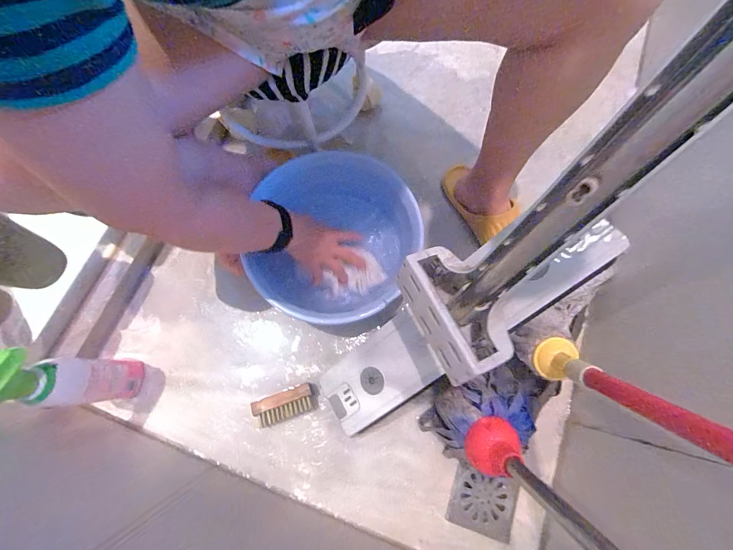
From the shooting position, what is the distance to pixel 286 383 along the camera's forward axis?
54.2 centimetres

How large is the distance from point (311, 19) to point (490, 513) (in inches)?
27.26

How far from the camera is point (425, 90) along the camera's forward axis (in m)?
0.71

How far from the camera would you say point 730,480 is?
0.981 feet

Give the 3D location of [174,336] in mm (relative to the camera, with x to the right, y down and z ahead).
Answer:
(-330, 106, 560)

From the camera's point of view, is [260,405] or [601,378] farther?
[260,405]

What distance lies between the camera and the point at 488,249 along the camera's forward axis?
1.322ft

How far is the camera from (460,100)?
703mm

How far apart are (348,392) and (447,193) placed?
408 millimetres

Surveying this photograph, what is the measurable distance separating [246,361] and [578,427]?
1.780ft

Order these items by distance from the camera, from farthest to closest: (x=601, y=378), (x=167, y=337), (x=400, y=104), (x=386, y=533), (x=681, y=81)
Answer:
(x=400, y=104)
(x=167, y=337)
(x=386, y=533)
(x=601, y=378)
(x=681, y=81)

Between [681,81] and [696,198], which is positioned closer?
[681,81]

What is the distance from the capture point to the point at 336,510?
47.7cm

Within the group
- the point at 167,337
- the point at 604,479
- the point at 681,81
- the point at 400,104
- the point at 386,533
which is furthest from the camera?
the point at 400,104

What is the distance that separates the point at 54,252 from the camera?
1.482 feet

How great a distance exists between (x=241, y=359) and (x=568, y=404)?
555mm

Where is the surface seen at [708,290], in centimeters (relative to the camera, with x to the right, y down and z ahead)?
(44.1, 2.0, 42.0)

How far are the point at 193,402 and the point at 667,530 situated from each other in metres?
0.63

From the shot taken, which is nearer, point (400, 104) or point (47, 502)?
point (47, 502)

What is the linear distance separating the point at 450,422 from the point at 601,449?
20.5 centimetres

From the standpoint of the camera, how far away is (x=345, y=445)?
1.692 ft

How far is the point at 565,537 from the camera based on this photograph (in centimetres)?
46.8

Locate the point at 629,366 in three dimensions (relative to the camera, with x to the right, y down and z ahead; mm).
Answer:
(406, 141, 503)
